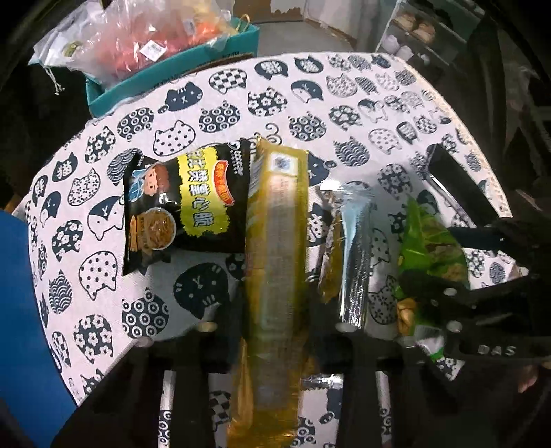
the silver packet at <355, 248> → the yellow label at <186, 207> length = 4.4 inches.
the long gold snack packet at <276, 224> → the teal box at <150, 75> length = 13.6 inches.
the cat-print tablecloth at <310, 97> → point <145, 325> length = 10.4 inches.
